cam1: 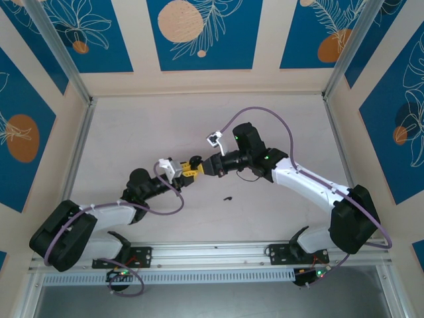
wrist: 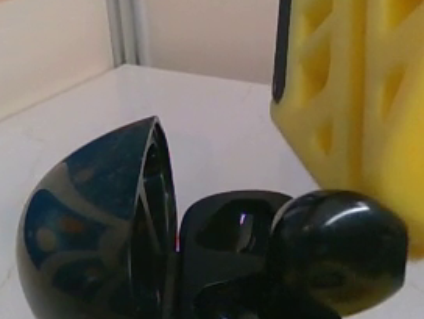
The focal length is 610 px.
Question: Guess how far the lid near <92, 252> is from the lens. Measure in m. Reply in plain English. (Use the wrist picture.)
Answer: It's about 0.079 m away.

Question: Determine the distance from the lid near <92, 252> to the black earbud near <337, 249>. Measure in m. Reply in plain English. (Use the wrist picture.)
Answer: Approximately 0.031 m.

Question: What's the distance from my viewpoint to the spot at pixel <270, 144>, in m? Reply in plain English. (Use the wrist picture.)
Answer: That's 0.606 m.

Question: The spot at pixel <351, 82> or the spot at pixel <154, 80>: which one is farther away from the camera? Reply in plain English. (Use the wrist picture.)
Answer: The spot at pixel <154, 80> is further away.

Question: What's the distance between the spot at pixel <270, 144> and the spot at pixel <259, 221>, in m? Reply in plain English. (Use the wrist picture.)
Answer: I'd say 0.508 m.

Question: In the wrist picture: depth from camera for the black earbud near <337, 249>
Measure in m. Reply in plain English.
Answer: The depth is 0.071 m.

